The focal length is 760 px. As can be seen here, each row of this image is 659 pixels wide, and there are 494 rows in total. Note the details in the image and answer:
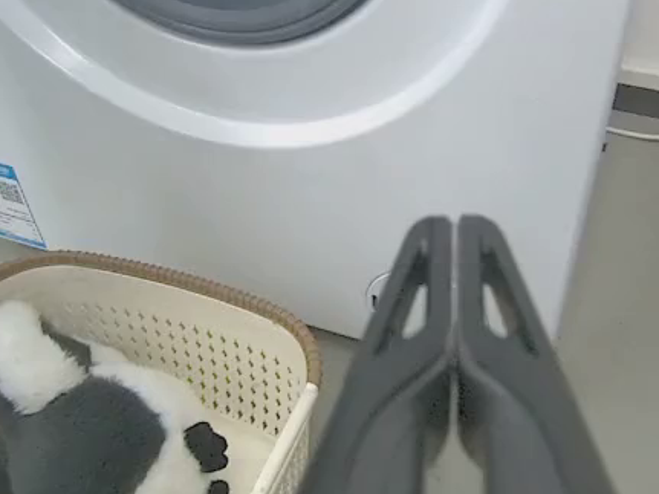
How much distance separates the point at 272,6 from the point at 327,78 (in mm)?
63

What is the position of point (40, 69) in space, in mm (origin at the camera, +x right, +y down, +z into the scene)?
(-236, -148, 641)

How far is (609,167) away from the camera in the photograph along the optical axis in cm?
93.5

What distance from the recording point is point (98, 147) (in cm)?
67.7

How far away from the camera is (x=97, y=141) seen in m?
0.67

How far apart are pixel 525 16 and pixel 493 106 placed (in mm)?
69

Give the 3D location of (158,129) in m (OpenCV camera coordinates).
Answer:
(-0.139, -0.098, 0.630)

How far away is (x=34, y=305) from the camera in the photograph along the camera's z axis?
2.159ft

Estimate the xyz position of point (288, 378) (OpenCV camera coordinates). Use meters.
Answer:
(-0.032, 0.102, 0.609)

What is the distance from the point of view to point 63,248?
2.637 ft

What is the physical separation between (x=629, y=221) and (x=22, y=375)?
2.148 feet

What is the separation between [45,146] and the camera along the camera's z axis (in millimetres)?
705

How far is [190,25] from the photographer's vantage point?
572mm

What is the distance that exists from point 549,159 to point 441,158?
0.08 metres

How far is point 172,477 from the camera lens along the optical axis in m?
0.54

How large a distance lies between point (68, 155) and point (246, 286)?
0.647 feet

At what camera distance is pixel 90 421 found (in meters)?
0.56

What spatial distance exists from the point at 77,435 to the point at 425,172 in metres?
0.31
